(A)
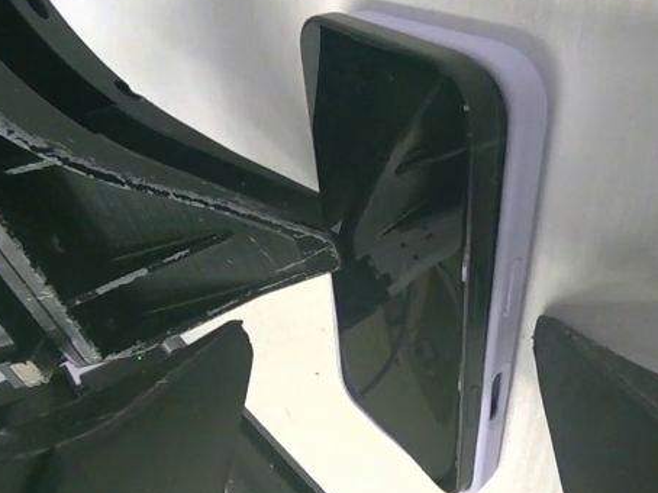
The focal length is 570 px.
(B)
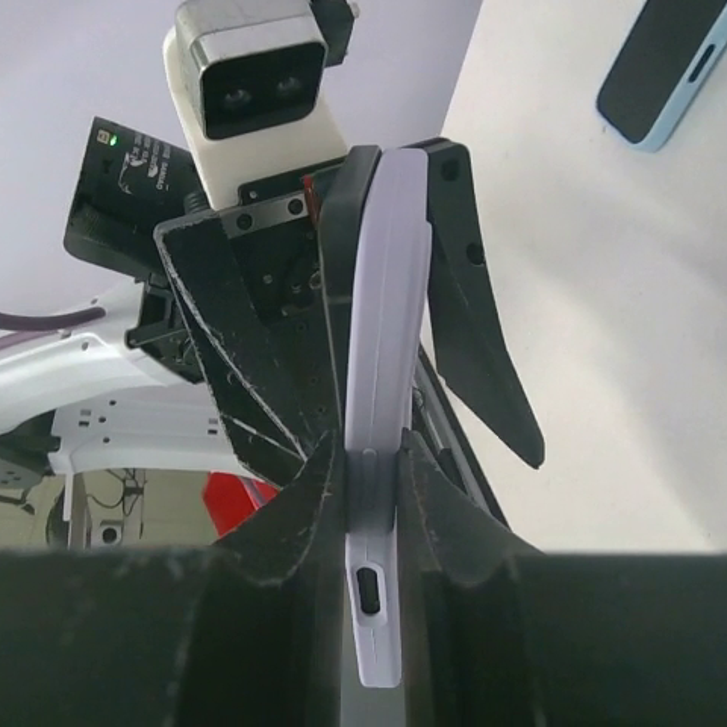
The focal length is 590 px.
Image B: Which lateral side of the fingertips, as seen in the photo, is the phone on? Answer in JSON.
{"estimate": "right"}
